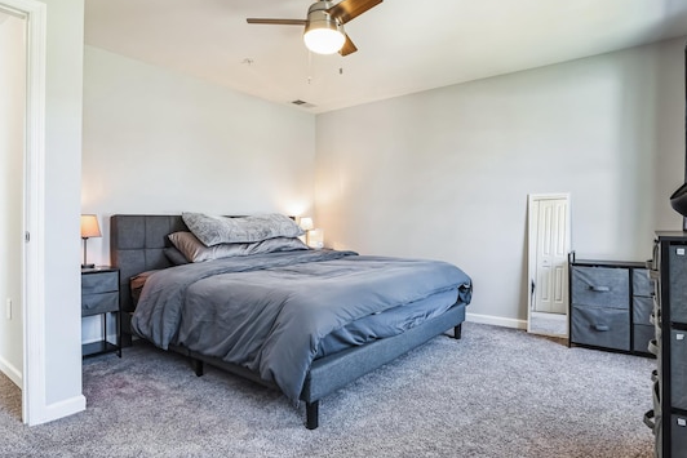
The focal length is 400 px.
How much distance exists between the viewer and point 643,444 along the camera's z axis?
1899 millimetres

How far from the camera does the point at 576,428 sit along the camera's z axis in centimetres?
206

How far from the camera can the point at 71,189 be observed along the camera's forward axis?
2.31 metres

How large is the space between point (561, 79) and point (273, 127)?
3285 millimetres

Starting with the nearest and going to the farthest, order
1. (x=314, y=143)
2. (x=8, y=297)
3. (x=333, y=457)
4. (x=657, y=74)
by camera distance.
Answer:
(x=333, y=457) → (x=8, y=297) → (x=657, y=74) → (x=314, y=143)

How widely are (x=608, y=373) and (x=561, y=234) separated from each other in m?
1.41

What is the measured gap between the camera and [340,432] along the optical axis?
205 cm

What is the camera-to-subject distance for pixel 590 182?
3719 mm

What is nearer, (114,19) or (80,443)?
(80,443)

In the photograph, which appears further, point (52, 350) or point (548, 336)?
point (548, 336)

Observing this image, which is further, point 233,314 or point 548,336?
point 548,336

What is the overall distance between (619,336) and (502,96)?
2553mm

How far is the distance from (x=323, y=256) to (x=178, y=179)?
168 cm

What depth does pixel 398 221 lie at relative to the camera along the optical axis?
497 centimetres

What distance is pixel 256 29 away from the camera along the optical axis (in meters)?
3.19

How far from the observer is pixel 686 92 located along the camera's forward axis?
301 cm

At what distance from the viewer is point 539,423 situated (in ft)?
6.97

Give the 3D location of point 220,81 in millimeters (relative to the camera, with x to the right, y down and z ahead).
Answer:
(-1337, -1597, 4406)

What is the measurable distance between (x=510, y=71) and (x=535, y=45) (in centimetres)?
62

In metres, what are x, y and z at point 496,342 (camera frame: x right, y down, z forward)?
(1.41, 1.04, 3.61)

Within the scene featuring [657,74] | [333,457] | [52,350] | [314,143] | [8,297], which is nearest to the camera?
[333,457]

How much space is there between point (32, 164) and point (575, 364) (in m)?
3.83

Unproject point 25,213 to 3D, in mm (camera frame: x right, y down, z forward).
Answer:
(-1707, -81, 2180)
